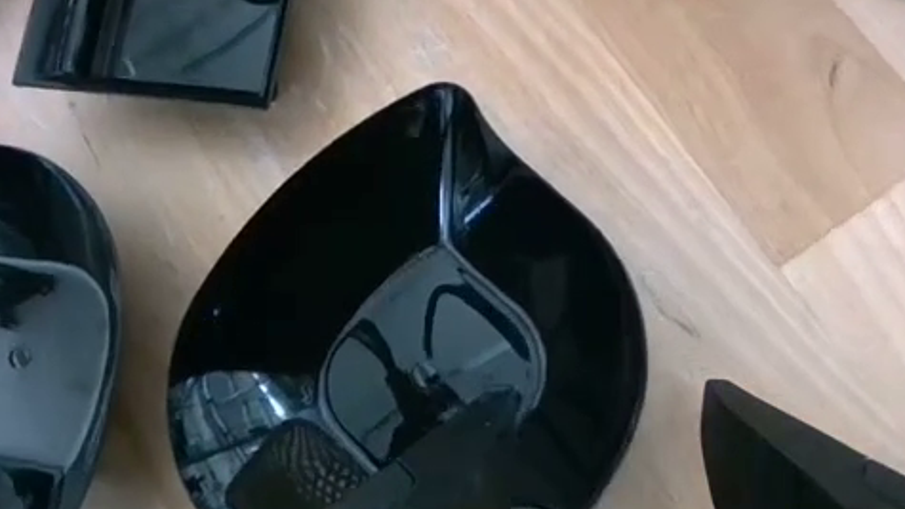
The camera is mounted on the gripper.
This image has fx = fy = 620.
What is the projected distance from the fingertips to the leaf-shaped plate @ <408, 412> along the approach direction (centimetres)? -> Around 1.1cm to go.
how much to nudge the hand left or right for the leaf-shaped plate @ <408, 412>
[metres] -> Best guess: 0.038m to the left.
